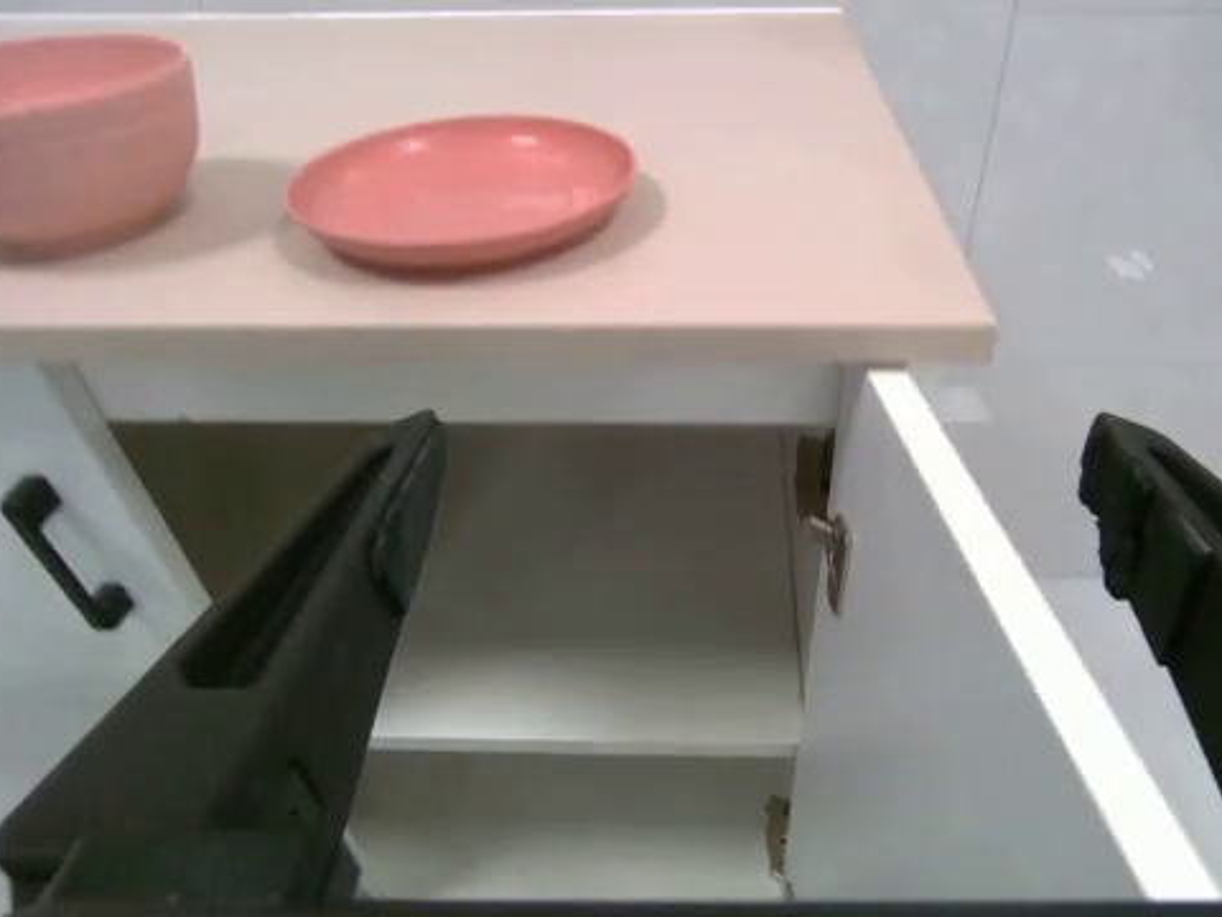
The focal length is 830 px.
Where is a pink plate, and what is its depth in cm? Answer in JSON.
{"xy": [464, 192], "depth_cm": 43.8}
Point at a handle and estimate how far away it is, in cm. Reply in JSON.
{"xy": [34, 500], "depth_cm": 41.1}
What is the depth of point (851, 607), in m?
0.390
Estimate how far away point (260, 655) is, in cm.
8.7
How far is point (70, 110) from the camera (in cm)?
34.2
